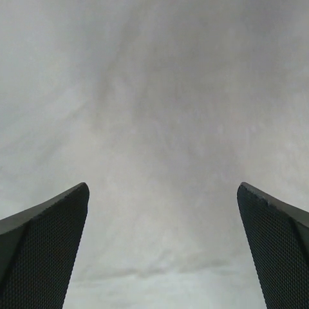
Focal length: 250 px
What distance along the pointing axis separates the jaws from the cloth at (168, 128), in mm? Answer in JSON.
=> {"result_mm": 66}
